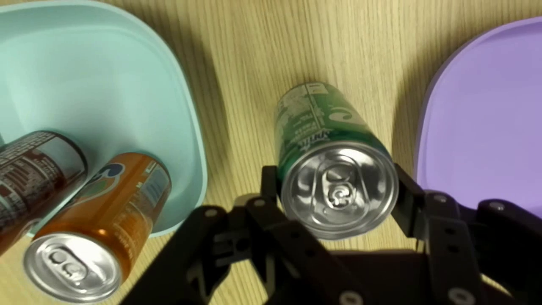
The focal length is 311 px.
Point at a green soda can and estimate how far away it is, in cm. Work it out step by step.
Location: (321, 122)
Opposite edges: (277, 166), (389, 153)
Span in pixels = √((389 - 277)² + (166 - 153)²) = 113 px
True span ≈ 5.2 cm
Depth = focal length · true span / span in pixels = 311 · 5.2 / 113 = 14.3 cm
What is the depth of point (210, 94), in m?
0.246
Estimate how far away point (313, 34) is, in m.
0.230
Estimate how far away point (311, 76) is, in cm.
24.1
